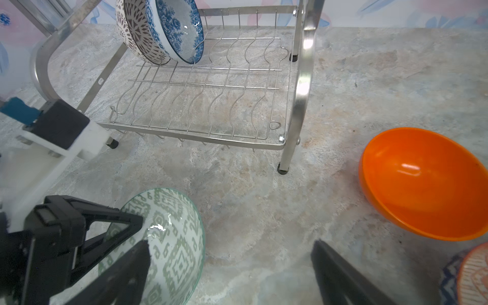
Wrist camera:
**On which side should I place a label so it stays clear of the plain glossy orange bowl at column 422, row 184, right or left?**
left

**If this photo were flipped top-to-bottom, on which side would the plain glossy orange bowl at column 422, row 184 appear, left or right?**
right

